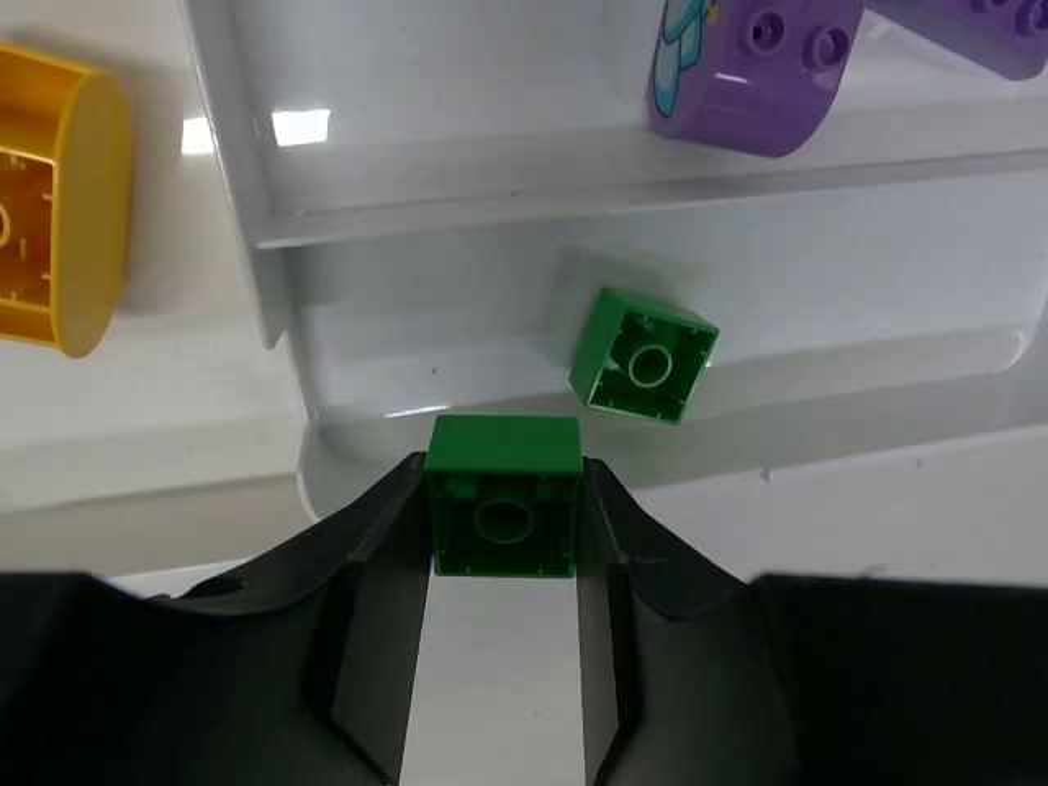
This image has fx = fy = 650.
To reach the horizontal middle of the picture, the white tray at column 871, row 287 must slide left.
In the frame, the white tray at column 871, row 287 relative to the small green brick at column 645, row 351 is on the right.
